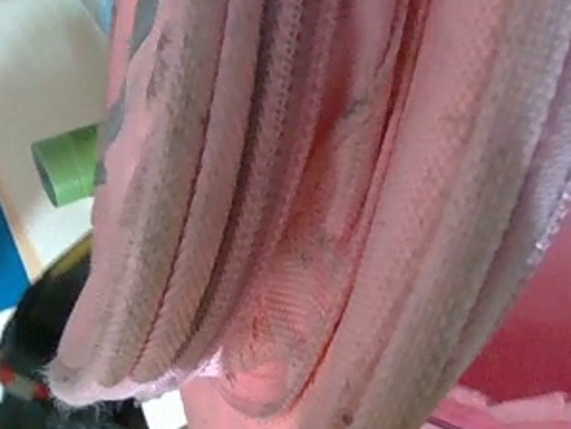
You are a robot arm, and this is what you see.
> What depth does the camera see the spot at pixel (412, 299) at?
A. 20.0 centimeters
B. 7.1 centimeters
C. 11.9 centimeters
B.
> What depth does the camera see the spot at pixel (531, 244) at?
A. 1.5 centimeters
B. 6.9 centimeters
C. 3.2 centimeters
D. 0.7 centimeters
B.
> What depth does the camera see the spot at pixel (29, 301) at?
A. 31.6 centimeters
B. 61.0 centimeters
A.
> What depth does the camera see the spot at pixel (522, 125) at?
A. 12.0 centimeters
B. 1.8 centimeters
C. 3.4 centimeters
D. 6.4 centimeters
D.
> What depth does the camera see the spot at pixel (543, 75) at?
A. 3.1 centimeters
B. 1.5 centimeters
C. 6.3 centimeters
C.
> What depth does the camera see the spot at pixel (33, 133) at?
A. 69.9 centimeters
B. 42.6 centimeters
A.
